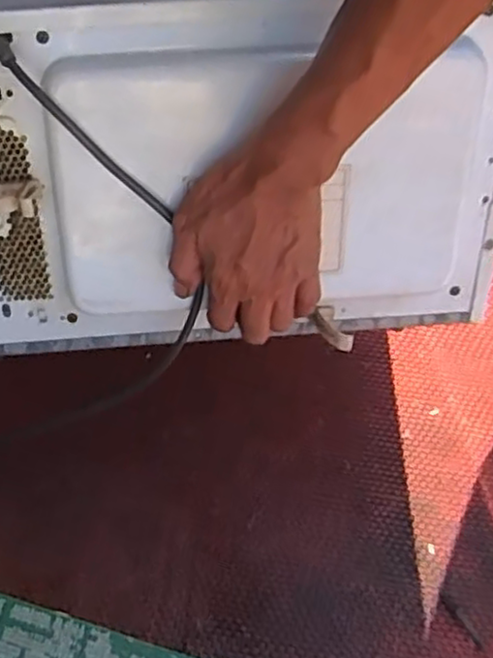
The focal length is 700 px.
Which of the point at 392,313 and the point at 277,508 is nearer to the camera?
the point at 392,313

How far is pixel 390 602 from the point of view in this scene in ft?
2.354

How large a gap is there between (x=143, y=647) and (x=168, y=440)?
376mm

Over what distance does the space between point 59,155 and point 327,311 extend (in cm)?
27.0

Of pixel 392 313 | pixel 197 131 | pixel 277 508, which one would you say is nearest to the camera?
pixel 197 131

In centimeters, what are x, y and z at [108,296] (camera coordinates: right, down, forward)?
(-11.1, -2.7, 54.6)

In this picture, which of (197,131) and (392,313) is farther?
(392,313)

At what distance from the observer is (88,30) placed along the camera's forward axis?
47.5 centimetres

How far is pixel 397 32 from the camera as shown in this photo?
38.7cm

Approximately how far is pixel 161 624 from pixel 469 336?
0.466 m

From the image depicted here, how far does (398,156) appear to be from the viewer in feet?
1.755

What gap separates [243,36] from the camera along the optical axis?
1.617ft

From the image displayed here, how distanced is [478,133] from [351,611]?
0.456m

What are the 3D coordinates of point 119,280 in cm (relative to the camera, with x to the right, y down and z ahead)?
(-10.2, -3.9, 53.9)

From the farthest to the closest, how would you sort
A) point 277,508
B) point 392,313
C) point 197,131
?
point 277,508, point 392,313, point 197,131

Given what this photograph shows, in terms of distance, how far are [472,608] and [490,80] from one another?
489 millimetres

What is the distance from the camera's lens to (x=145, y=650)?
1.277ft

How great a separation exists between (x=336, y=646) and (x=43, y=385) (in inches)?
15.64

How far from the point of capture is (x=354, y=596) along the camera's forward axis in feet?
2.343

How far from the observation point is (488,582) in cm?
73.5

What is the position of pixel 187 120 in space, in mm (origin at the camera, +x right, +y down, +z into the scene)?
(-45, -152, 500)

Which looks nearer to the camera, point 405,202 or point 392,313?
point 405,202

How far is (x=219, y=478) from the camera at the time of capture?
0.749 meters
